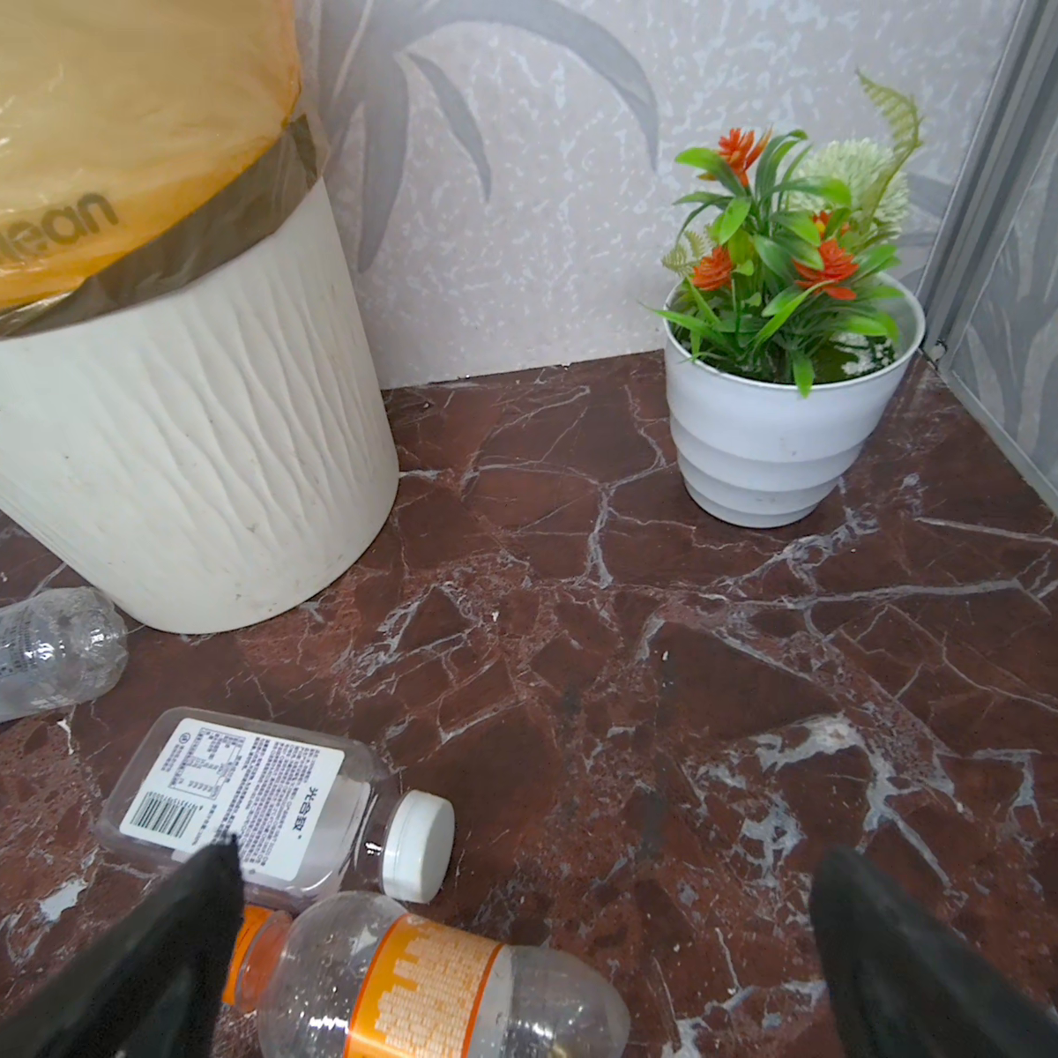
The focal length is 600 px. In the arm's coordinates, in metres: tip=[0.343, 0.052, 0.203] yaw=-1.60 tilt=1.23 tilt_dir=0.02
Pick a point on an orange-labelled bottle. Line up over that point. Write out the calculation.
Orange-labelled bottle: at (418, 990)
Where the gripper would land: (576, 1011)
Offset right in the picture ≈ -0.052 m
Offset up in the picture ≈ 0.006 m
Picture right, in the arm's axes = (cos(yaw), sin(yaw)) = (cos(-1.60), sin(-1.60)) = (-0.029, -1.000)
Picture up, in the arm's axes = (-sin(yaw), cos(yaw)) = (1.000, -0.029)
Move = offset right × picture right + offset up × picture up = -0.052 × (-0.029, -1.000) + 0.006 × (1.000, -0.029) = (0.008, 0.052) m
Target = tip + move = (0.343, 0.052) + (0.008, 0.052) = (0.351, 0.104) m
Length of the move = √(0.008² + 0.052²) = 0.053 m
Lined up already (within 0.02 m)? 0.053 ≥ 0.02, so no
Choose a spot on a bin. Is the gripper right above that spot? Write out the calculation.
Bin: at (133, 459)
Where the gripper would land: (576, 1011)
Offset right in the picture ≈ -0.185 m
Offset up in the picture ≈ 0.188 m
Picture right, in the arm's axes = (cos(yaw), sin(yaw)) = (cos(-1.60), sin(-1.60)) = (-0.029, -1.000)
Picture up, in the arm's axes = (-sin(yaw), cos(yaw)) = (1.000, -0.029)
Move = offset right × picture right + offset up × picture up = -0.185 × (-0.029, -1.000) + 0.188 × (1.000, -0.029) = (0.193, 0.180) m
Target = tip + move = (0.343, 0.052) + (0.193, 0.180) = (0.536, 0.232) m
Length of the move = √(0.193² + 0.180²) = 0.264 m
Lined up (within 0.02 m)? 0.264 ≥ 0.02, so no
